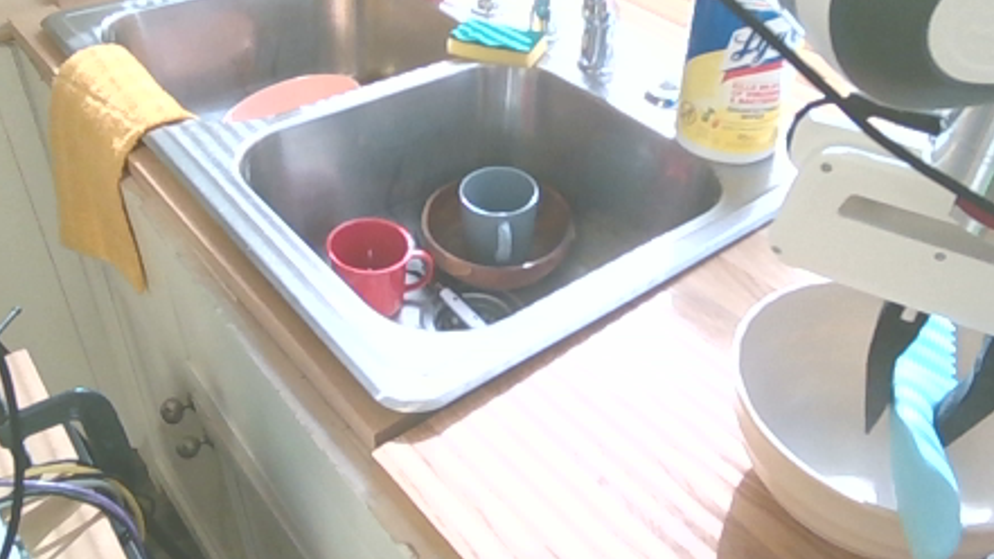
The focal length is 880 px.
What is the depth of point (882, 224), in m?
0.413
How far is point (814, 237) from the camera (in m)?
0.435
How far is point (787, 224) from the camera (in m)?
0.439
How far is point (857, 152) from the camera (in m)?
0.403
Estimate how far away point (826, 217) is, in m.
0.426
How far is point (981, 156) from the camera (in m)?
0.359
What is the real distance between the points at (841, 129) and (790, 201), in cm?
4.2
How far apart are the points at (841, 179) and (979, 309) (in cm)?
8.7
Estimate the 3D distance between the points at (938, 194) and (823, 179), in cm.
4.9
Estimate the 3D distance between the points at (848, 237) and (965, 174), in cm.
6.8
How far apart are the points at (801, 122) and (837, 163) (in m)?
0.028
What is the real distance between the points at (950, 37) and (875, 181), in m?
0.134
